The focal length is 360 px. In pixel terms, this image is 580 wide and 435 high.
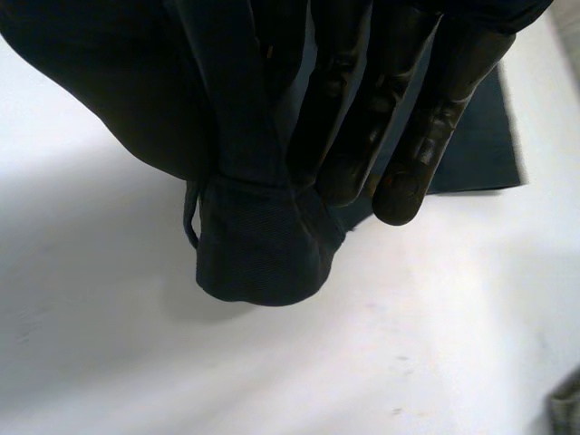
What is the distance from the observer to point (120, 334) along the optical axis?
167 millimetres

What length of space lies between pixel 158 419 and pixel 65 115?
0.508ft

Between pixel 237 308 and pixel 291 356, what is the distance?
0.044 metres

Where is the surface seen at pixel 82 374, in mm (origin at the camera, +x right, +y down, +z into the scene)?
(-91, 71, 157)

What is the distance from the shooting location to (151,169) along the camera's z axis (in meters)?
0.193

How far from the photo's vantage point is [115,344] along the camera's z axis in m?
0.165

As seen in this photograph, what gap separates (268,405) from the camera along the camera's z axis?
19.4 cm

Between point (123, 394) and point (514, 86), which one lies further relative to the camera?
point (514, 86)

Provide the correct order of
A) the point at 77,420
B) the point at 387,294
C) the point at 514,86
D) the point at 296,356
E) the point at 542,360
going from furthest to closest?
the point at 514,86 → the point at 542,360 → the point at 387,294 → the point at 296,356 → the point at 77,420

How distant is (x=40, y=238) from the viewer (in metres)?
0.161

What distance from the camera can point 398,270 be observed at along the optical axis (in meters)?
0.268

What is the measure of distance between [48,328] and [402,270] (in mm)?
225

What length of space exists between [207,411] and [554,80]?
665 mm

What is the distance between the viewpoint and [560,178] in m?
0.467

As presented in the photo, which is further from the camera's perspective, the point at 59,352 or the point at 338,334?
the point at 338,334

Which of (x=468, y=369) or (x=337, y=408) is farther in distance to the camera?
(x=468, y=369)

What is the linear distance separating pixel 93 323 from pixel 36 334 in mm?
22

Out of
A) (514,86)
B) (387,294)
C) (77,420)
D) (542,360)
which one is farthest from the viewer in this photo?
(514,86)

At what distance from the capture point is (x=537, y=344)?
0.342 metres

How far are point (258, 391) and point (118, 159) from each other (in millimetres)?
145

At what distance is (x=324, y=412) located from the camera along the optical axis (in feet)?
0.690

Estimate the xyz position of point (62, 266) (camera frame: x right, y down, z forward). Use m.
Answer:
(-0.103, 0.024, 0.162)

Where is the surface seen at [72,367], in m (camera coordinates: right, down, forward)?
(-0.095, 0.067, 0.156)
